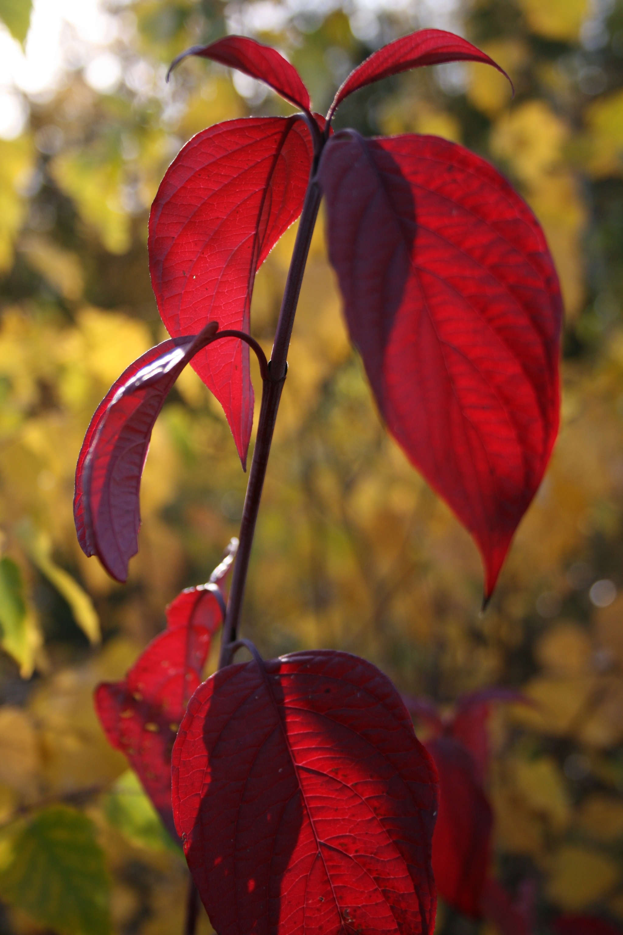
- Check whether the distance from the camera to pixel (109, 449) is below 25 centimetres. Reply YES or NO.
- YES
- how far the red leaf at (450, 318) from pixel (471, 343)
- 0.6 centimetres or so.
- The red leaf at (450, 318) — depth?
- Roughly 15.7 centimetres.
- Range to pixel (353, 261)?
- It's 14.5 centimetres away.
